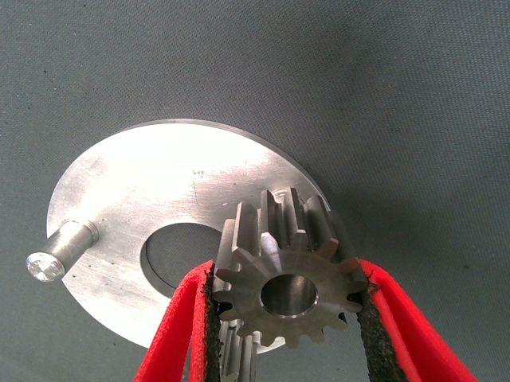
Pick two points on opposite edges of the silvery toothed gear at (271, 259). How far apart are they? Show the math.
Real size ~ 4.8 cm
Endpoints: (240, 204), (318, 341)
Size in pixels = sqrt((318 - 240)**2 + (341 - 204)**2) = 158 px
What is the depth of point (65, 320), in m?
0.172
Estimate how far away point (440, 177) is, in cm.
12.4
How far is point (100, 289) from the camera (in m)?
0.150
